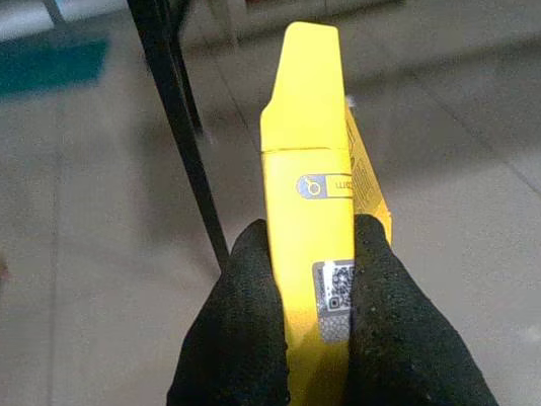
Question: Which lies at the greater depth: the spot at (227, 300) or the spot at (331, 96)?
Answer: The spot at (331, 96)

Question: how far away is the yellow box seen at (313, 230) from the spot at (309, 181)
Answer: 1.0 centimetres

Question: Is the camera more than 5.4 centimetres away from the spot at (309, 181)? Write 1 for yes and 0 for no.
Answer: 1

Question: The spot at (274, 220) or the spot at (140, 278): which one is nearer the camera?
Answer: The spot at (274, 220)

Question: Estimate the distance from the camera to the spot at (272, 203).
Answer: 7.8 centimetres

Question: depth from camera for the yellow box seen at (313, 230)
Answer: 7.6 centimetres

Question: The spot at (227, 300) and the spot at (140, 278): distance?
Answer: 90.9 centimetres

